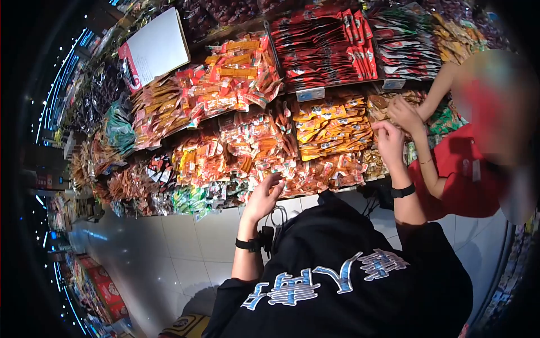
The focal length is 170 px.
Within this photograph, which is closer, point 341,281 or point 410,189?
point 341,281

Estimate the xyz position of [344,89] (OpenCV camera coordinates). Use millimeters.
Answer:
(237, -292, 569)

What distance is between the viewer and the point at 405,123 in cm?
39.9

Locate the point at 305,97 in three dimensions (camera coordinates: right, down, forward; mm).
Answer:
(70, -200, 462)

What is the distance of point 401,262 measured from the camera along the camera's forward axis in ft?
0.626

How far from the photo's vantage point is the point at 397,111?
1.321ft

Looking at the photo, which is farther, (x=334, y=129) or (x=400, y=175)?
(x=334, y=129)

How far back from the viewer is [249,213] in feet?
1.314

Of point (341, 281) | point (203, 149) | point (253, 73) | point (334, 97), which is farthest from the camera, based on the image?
point (203, 149)

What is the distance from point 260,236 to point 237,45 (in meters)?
0.547

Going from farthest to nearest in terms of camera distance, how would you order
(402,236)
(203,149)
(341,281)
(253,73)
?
(203,149) > (253,73) > (402,236) > (341,281)

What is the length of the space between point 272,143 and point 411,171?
705 mm

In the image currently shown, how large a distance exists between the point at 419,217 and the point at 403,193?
0.271 feet

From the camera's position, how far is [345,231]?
13.81 inches

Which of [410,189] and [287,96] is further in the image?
[287,96]

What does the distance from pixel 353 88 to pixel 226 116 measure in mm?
508

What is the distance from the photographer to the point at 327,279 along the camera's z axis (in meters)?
0.213

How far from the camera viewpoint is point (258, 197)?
1.361ft

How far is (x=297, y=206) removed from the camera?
1500mm

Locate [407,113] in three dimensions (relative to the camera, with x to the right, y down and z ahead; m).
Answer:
(0.364, -0.157, 0.385)

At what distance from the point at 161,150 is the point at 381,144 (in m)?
0.901

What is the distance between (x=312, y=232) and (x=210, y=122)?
0.557m

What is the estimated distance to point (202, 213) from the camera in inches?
38.48
